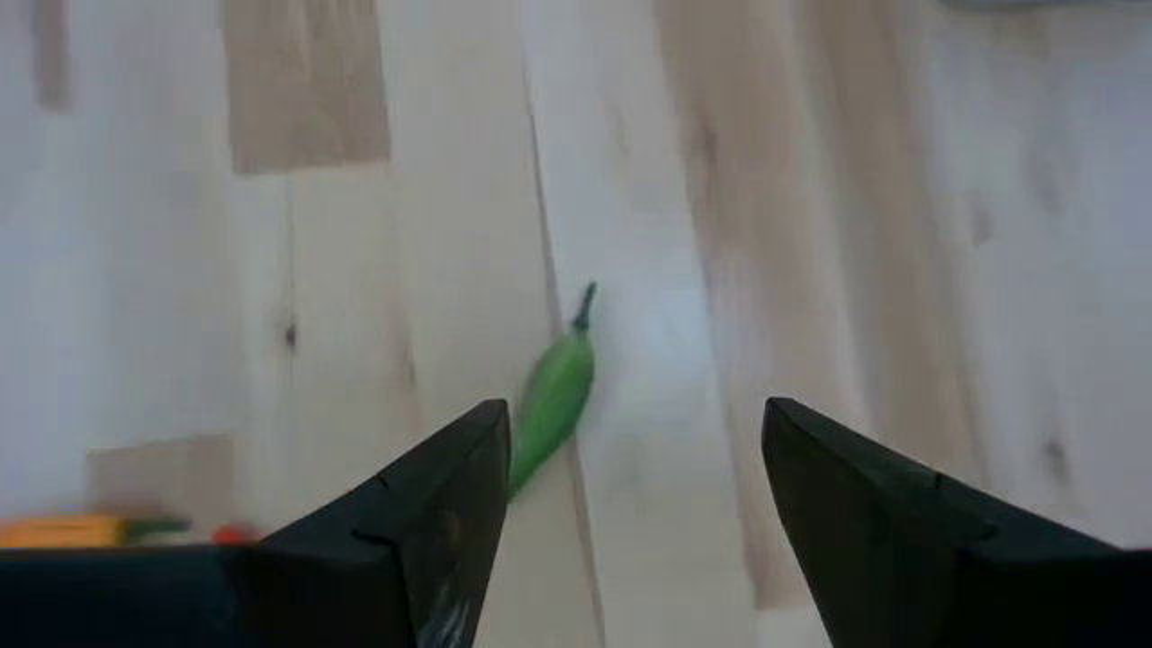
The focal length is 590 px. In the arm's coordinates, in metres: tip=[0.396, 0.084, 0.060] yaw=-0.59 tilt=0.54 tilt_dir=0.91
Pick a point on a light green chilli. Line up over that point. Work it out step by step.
Light green chilli: at (553, 391)
Going straight down, the gripper lands at: (609, 428)
Gap right in the picture ≈ -0.016 m
Gap up in the picture ≈ 0.010 m
Picture right, in the arm's axes = (cos(yaw), sin(yaw)) = (cos(-0.59), sin(-0.59)) = (0.831, -0.556)
Picture up, in the arm's axes = (-sin(yaw), cos(yaw)) = (0.556, 0.831)
Move = gap right × picture right + gap up × picture up = -0.016 × (0.831, -0.556) + 0.010 × (0.556, 0.831) = (-0.008, 0.017) m
Target = tip + move = (0.396, 0.084) + (-0.008, 0.017) = (0.388, 0.101) m
Length of the move = √((-0.008)² + 0.017²) = 0.019 m
Already lined up (within 0.02 m)? 0.019 < 0.02, so yes
